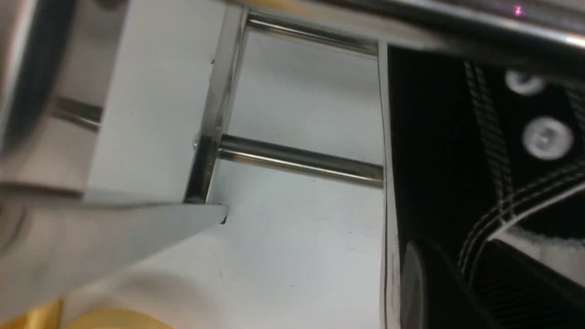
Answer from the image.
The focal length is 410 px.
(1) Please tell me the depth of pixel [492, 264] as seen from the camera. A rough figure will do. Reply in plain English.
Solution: Seen from the camera, pixel [492, 264] lies at a depth of 10 cm.
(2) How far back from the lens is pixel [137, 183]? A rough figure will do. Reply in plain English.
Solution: The depth of pixel [137, 183] is 25 cm.
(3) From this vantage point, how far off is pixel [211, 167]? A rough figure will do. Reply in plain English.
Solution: Pixel [211, 167] sits 18 cm from the camera.
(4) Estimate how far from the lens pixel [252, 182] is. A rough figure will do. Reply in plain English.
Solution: In this image, the depth of pixel [252, 182] is roughly 26 cm.
